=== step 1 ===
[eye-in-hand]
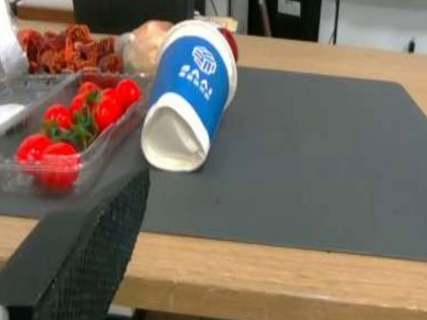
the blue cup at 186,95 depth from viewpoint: 0.33m.
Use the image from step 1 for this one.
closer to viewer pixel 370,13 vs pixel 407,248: Pixel 407,248.
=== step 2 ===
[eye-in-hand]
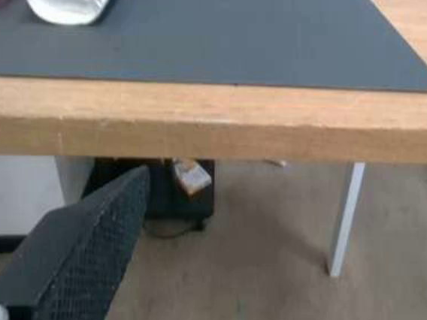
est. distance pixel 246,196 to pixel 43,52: 1.09m.
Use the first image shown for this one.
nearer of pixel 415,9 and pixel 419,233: Pixel 419,233.
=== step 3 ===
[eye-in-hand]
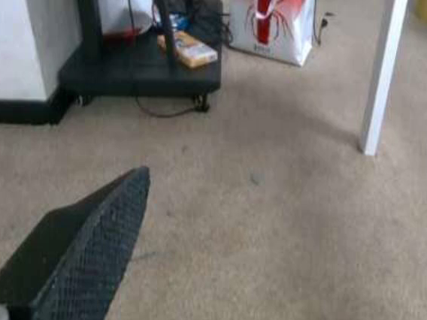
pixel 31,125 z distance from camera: 0.98m.
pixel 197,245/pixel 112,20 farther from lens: Pixel 112,20.
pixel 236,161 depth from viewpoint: 0.87m.
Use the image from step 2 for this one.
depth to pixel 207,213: 1.19m.
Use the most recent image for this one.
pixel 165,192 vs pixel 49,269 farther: Pixel 165,192.
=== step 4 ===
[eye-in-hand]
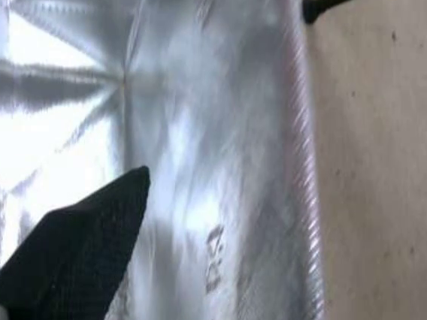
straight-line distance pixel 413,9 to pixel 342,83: 0.26m.
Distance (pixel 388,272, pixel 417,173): 0.15m.
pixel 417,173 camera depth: 0.52m.
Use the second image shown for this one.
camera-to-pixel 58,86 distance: 0.25m.
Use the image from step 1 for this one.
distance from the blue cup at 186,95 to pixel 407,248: 0.21m.
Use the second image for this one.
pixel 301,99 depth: 0.24m.
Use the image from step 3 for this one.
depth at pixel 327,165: 0.84m.
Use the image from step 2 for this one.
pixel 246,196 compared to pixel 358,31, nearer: Pixel 358,31.
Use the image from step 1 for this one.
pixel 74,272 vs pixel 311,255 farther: Pixel 311,255.
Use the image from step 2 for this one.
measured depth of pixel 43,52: 0.29m.
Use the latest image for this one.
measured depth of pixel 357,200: 0.46m.
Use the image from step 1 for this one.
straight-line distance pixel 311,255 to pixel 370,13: 2.75m.
